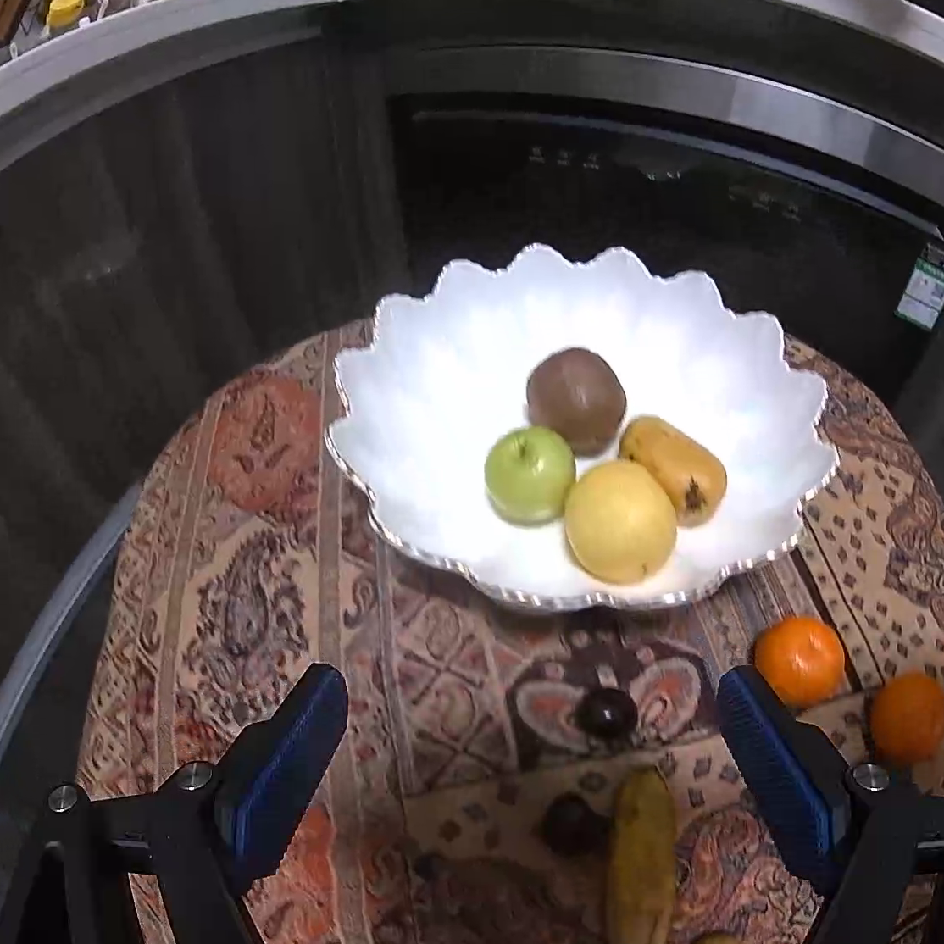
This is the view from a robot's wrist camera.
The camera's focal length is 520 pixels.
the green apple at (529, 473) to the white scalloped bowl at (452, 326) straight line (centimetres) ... 14.3
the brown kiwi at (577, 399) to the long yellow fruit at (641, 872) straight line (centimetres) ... 24.1
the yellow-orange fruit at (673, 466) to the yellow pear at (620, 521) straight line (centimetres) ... 5.5
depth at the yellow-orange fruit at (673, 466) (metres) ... 0.267
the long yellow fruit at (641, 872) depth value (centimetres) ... 17.4
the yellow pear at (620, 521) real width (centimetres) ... 5.4
